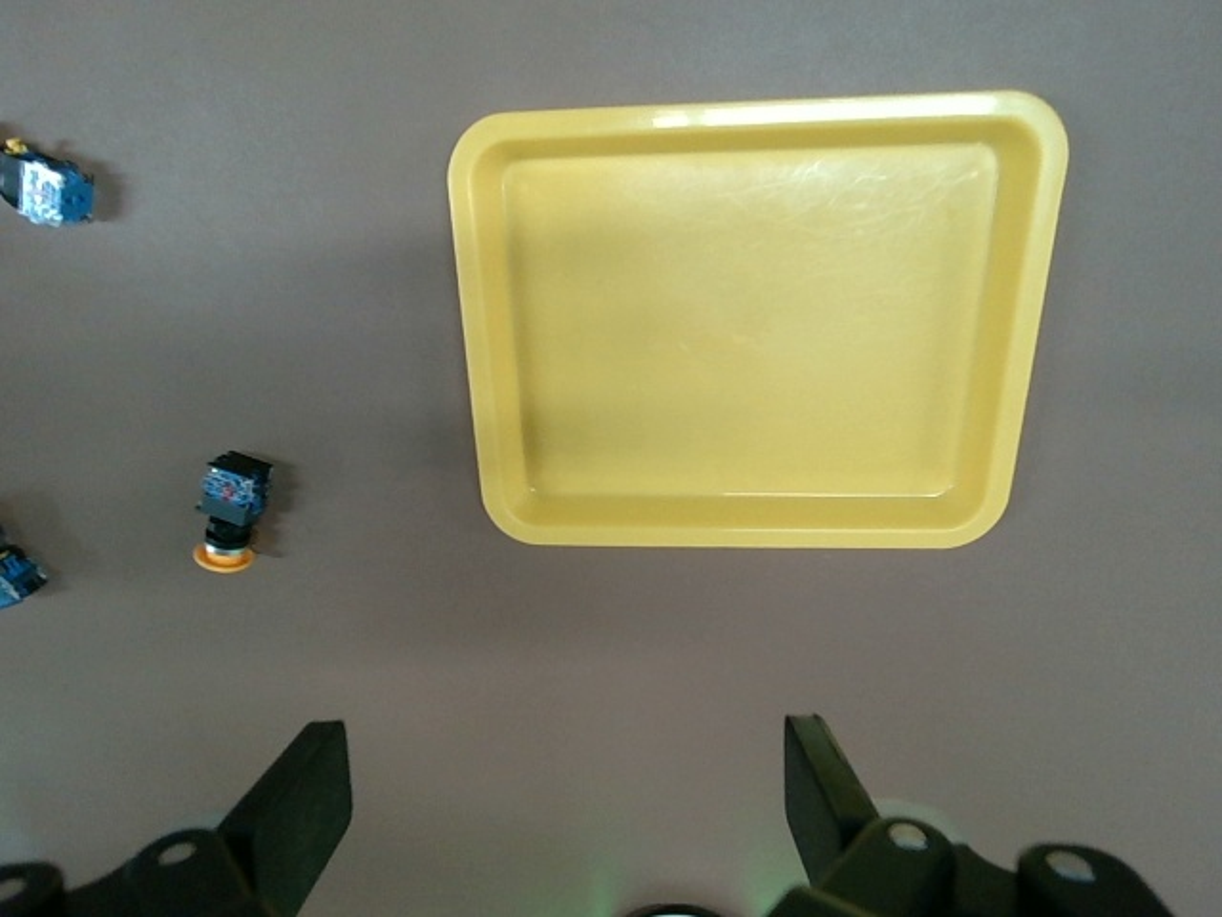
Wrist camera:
How far away from the viewer does the yellow button sit? I need it in inches. Round it. Tell me briefly.
The camera is 20 inches from the yellow button.
Would the yellow tray make it through a 8 inches-wide passage? Return a boolean.
false
Find the depth of the yellow tray. I need it in inches. Round it. Tell me briefly.
18 inches.
